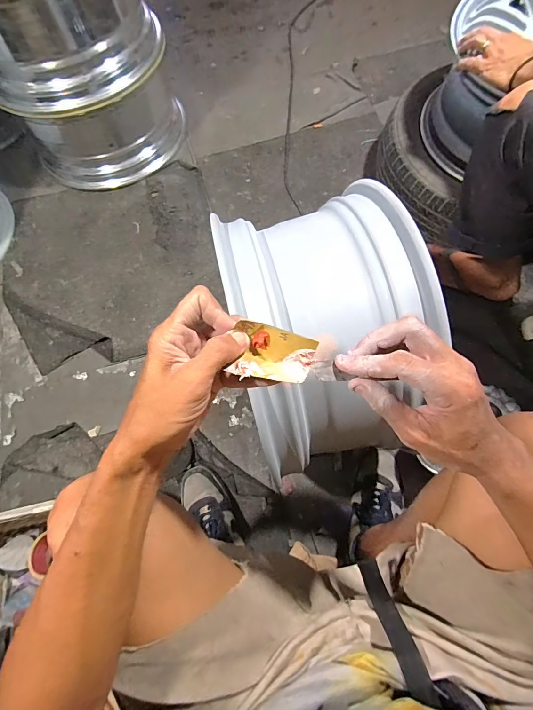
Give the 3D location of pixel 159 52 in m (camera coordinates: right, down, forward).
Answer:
(-0.278, -0.785, 0.899)

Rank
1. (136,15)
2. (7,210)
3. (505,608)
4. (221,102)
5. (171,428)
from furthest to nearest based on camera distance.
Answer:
1. (221,102)
2. (7,210)
3. (136,15)
4. (505,608)
5. (171,428)

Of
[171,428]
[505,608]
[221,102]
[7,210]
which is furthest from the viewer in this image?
[221,102]

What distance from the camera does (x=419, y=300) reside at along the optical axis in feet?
1.325

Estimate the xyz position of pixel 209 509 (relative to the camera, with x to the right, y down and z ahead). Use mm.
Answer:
(-111, 302, 675)

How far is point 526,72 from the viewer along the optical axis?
56.0 cm

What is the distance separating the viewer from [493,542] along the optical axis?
0.348 m

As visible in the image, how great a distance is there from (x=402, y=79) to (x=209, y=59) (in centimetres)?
65.0

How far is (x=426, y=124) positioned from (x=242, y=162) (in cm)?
49.7

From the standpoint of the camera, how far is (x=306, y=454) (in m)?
0.480

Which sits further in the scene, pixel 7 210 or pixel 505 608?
pixel 7 210

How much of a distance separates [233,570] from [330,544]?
0.351 m

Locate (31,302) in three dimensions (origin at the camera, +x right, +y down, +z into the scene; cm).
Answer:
(-60.8, -13.7, 89.6)

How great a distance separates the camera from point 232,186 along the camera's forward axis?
1.002m

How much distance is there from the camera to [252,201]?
97.7 cm

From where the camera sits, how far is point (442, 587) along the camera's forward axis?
1.260 ft

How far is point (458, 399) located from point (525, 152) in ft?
1.588

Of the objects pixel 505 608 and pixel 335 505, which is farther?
pixel 335 505

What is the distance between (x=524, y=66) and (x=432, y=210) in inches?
10.87

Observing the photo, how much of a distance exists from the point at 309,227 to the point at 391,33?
1.149 metres

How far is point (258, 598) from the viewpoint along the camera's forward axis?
0.411 meters

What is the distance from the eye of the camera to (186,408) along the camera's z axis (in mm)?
238

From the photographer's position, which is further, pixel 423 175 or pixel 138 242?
pixel 138 242
